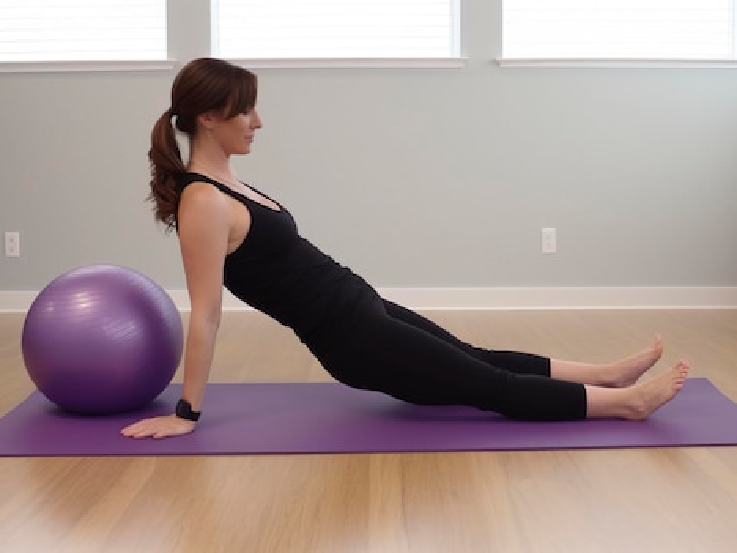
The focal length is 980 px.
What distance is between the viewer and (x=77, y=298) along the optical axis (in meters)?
2.28

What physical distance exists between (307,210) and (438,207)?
58 centimetres

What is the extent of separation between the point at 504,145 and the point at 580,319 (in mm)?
843

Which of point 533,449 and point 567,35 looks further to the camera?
point 567,35

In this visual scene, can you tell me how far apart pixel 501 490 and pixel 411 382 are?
42 centimetres

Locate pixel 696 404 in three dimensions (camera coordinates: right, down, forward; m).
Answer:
(0.82, 0.32, 2.43)

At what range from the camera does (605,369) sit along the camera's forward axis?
7.89 feet

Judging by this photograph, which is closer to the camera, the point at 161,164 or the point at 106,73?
the point at 161,164

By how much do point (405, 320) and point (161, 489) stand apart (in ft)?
2.50

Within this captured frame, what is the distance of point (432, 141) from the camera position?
14.1ft

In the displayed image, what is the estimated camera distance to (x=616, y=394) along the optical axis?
2.22m

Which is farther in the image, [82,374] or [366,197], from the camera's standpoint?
[366,197]

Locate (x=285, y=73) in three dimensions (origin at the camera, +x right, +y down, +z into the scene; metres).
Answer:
(-0.36, -0.89, 4.27)

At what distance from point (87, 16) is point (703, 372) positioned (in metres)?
3.01

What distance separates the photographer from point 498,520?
164cm

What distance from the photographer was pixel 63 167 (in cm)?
432

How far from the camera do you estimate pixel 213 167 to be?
2.16 m

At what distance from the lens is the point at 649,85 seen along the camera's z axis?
4.29 m

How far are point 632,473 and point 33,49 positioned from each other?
3.45 meters

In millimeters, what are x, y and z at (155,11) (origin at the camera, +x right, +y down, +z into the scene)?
(-935, -1159, 4296)

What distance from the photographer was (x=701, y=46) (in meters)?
4.35
